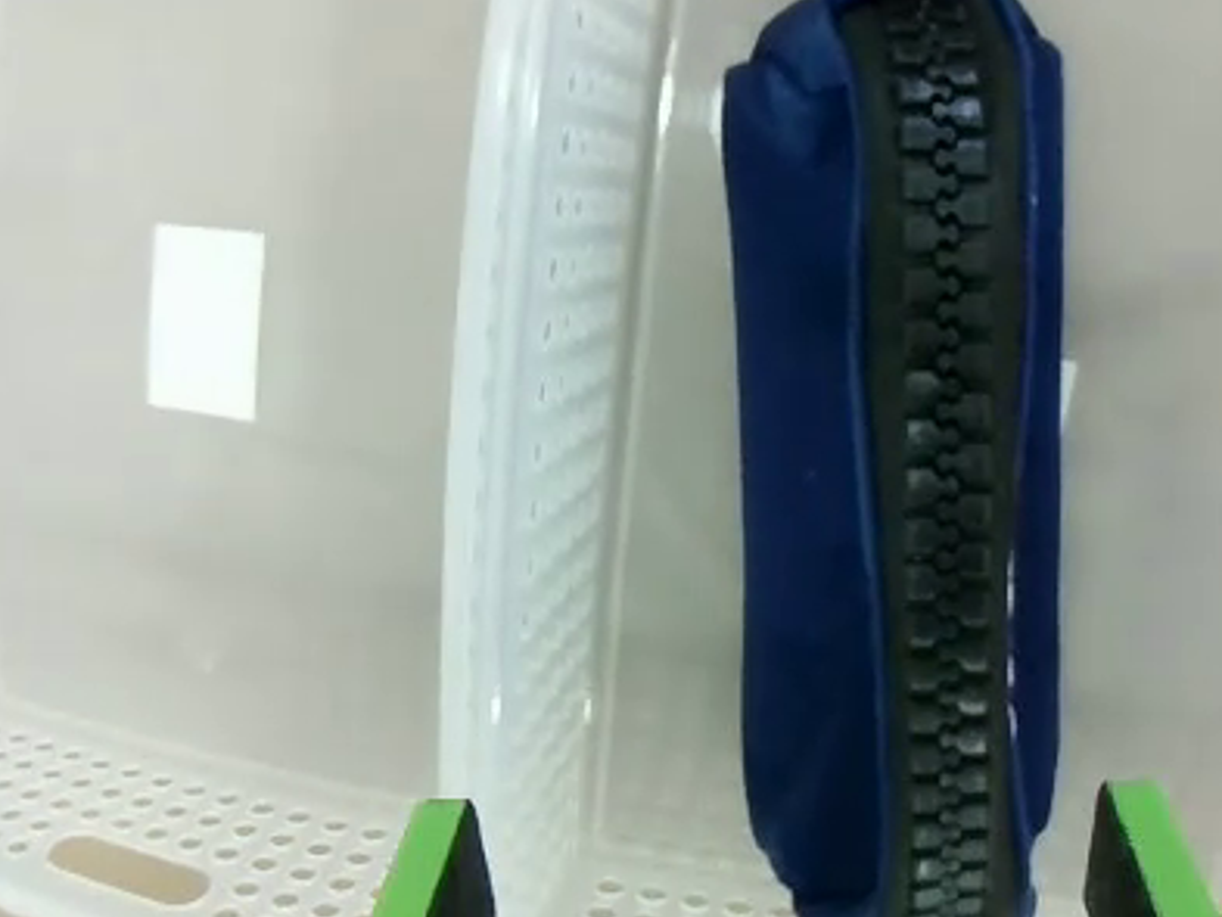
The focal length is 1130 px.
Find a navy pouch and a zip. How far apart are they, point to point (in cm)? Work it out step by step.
Navy pouch: at (890, 110), depth ~ 17.2 cm
Zip: at (928, 41), depth ~ 17.5 cm
Difference across the image ~ 1.5 cm
Depth difference = 17.5 - 17.2 = 0.3 cm
Total distance = sqrt(difference across the image**2 + depth difference**2) = sqrt(1.5**2 + 0.3**2) = 1.5 cm
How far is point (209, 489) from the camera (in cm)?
28.8
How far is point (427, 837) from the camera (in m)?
0.125
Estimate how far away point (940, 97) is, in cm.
17.0
